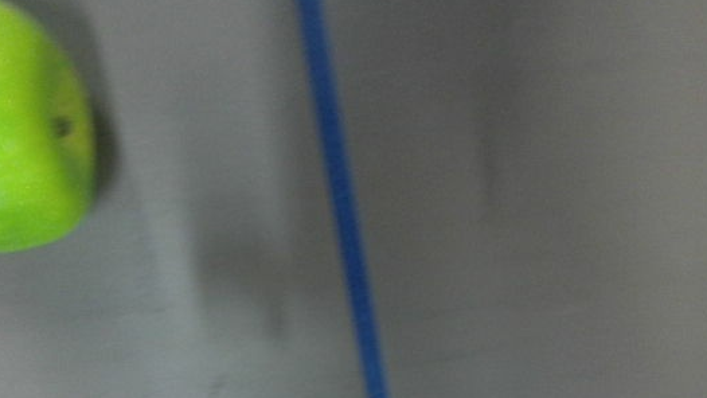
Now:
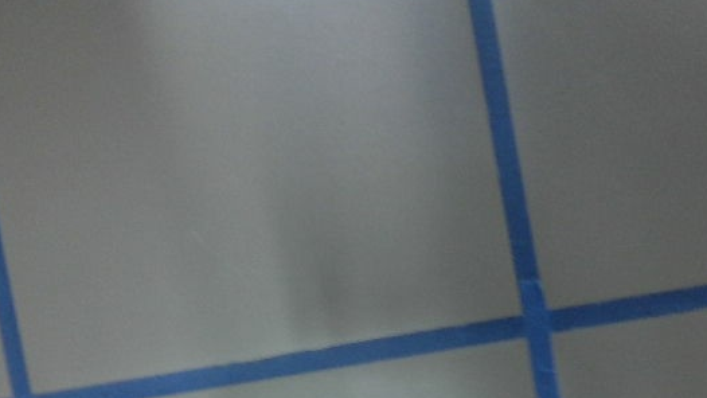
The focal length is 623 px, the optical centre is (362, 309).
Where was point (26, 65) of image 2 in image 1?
out of view
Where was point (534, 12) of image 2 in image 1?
out of view
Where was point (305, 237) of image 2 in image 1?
out of view
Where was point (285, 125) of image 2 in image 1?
out of view
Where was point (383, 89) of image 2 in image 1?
out of view
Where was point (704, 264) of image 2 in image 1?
out of view
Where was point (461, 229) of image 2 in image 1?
out of view
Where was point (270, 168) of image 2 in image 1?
out of view
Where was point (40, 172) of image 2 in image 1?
out of view
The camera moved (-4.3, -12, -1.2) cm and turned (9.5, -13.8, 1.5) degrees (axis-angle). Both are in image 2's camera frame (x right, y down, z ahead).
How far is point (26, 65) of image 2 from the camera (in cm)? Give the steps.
Same point in image 1: out of view, so can't triangulate
Estimated depth ≈ 28.5 cm
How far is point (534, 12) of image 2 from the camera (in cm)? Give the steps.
Same point in image 1: out of view, so can't triangulate
Estimated depth ≈ 26.4 cm
